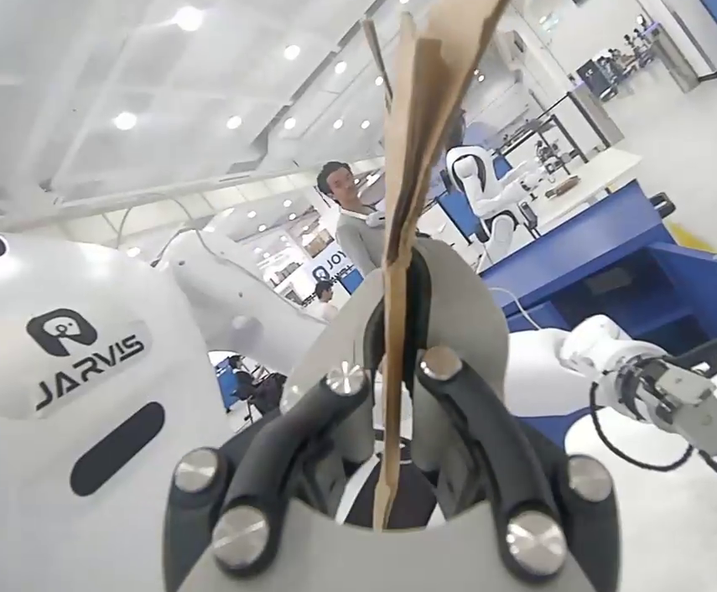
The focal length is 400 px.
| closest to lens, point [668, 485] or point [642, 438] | point [668, 485] |
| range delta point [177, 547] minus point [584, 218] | -44.5in |
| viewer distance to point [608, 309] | 45.4in |
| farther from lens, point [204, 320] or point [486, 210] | point [486, 210] |
